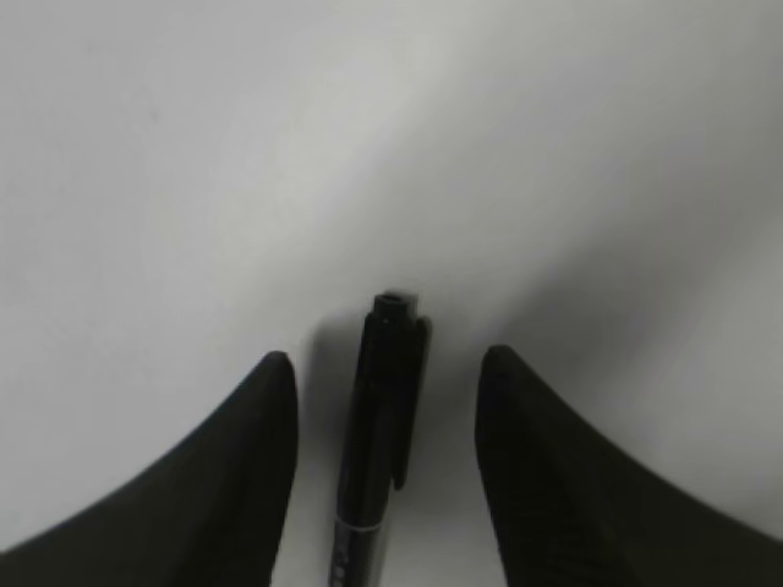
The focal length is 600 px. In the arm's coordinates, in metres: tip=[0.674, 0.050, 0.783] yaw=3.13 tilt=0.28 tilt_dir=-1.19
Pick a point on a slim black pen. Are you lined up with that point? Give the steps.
Slim black pen: at (378, 429)
Spot straight below the gripper: (390, 386)
Offset right in the picture ≈ -0.003 m
Offset up in the picture ≈ -0.010 m
Picture right, in the arm's axes = (cos(yaw), sin(yaw)) = (cos(3.13), sin(3.13)) = (-1.000, 0.012)
Picture up, in the arm's axes = (-sin(yaw), cos(yaw)) = (-0.012, -1.000)
Move = offset right × picture right + offset up × picture up = -0.003 × (-1.000, 0.012) + (-0.010) × (-0.012, -1.000) = (0.003, 0.010) m
Target = tip + move = (0.674, 0.050) + (0.003, 0.010) = (0.677, 0.060) m
Length of the move = √(0.003² + 0.010²) = 0.010 m
Lined up (within 0.02 m)? 0.010 < 0.02, so yes
